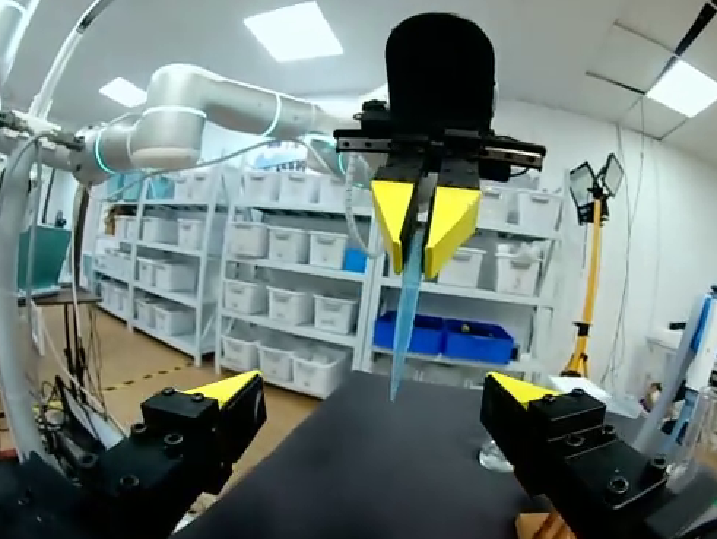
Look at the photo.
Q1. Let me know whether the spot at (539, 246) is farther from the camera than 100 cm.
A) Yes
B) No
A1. A

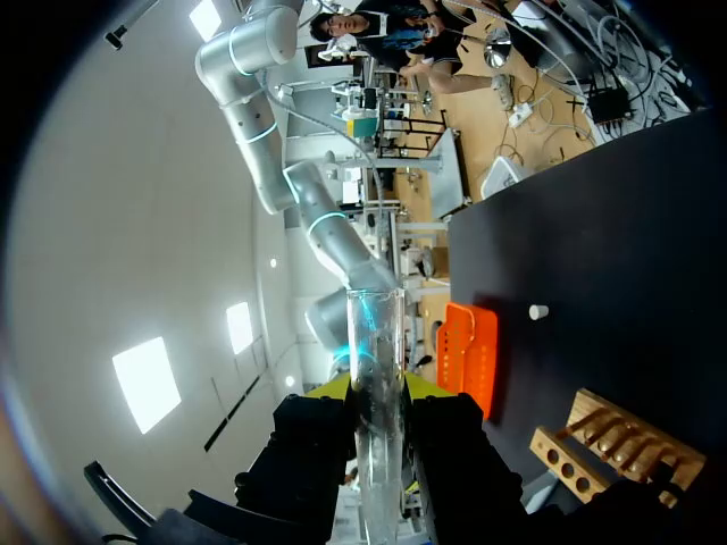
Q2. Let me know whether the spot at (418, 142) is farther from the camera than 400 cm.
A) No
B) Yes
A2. A

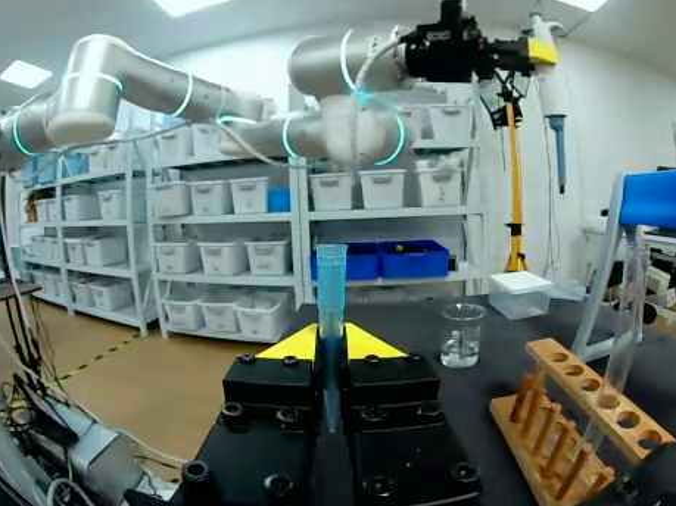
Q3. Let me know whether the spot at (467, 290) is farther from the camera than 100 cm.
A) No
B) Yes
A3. B

